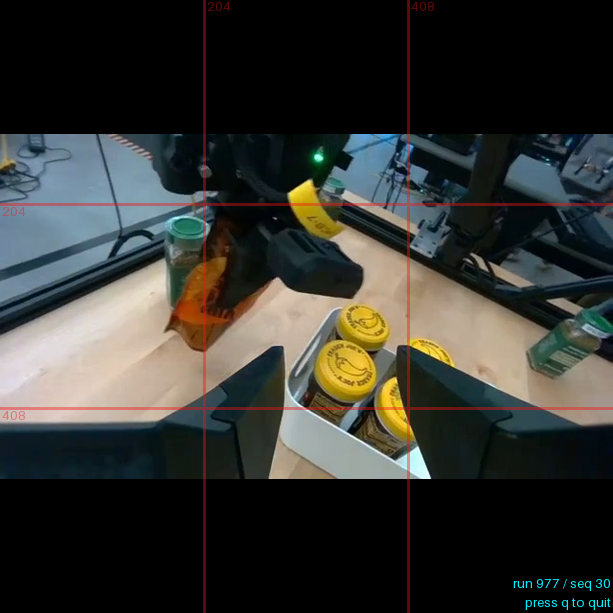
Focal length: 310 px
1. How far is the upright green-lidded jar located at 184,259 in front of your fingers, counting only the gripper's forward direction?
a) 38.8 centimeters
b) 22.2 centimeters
b)
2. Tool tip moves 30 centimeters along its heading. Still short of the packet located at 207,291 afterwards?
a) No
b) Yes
a)
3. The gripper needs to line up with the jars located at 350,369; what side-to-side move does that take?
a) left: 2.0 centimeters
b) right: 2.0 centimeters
b)
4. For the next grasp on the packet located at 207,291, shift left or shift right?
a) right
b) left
b)
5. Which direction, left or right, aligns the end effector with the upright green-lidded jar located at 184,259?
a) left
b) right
a)
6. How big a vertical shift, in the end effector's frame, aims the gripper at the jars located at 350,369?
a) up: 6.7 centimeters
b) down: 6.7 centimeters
b)
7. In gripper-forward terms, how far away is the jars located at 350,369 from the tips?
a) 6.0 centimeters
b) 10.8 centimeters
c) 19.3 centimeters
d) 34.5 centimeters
b)
